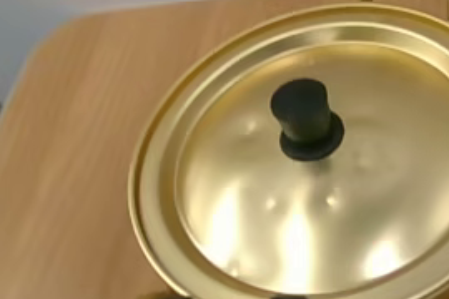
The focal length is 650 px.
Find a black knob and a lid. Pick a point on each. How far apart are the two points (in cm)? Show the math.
Black knob: pixel (313, 132), depth ≈ 25.4 cm
Lid: pixel (335, 161), depth ≈ 25.8 cm
Gap across the image ≈ 1.5 cm
Depth gap = 25.8 - 25.4 = 0.4 cm
Straight-line distance = sqrt(gap across the image^2 + depth gap^2) = sqrt(1.5^2 + 0.4^2) = 1.6 cm
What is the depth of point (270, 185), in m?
0.262
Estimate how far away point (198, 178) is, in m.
0.279
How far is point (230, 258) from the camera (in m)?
0.252
